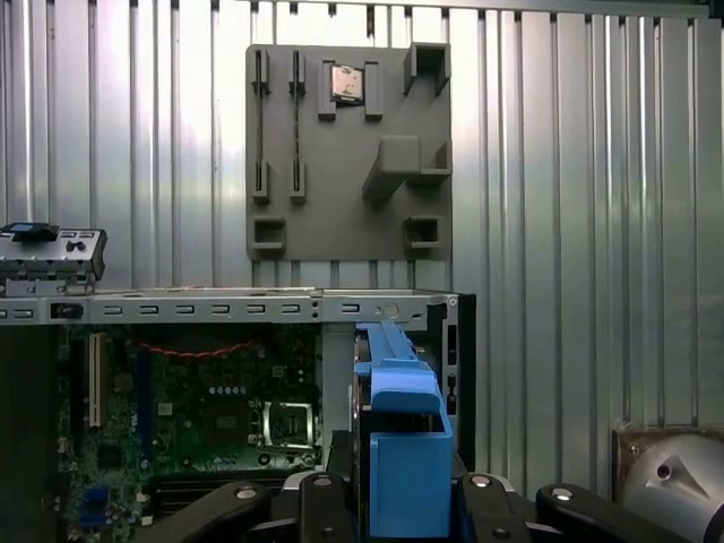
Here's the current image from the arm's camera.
Prompt: How far from the camera would you say the surface at (359, 33) is?
Response: 46.6 centimetres

Prompt: depth from camera for the surface at (173, 60)
Response: 45.1 centimetres

Prompt: Find the depth of the surface at (655, 46).
Response: 49.6 centimetres

Prompt: Depth to the surface at (574, 178), please.
Response: 48.6 centimetres

Prompt: Tell me how far into the scene the surface at (335, 48) sits, measured from the camera.
Response: 45.2 centimetres

Prompt: How distant is the surface at (433, 229) from the surface at (574, 178)?
Response: 18.3 centimetres

